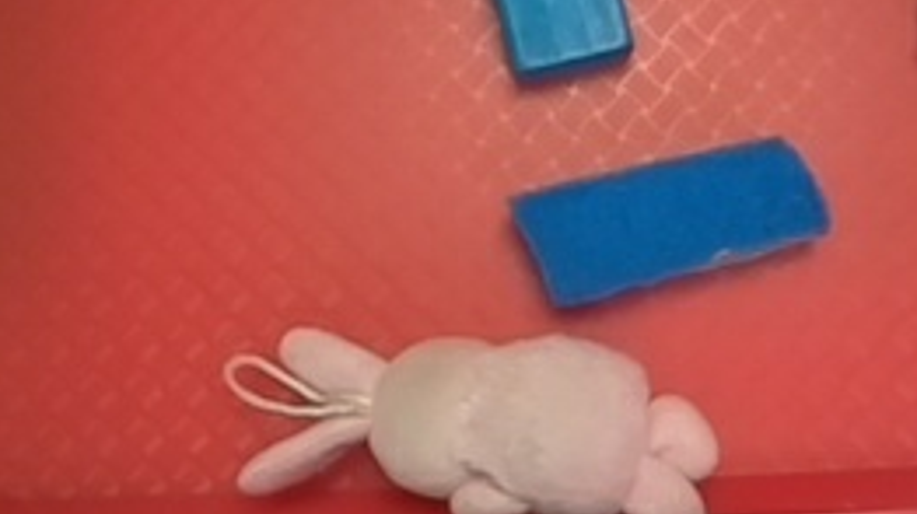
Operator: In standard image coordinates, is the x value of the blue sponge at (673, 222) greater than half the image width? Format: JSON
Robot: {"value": "yes"}
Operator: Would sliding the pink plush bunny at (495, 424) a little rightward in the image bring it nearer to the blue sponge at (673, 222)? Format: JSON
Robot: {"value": "yes"}
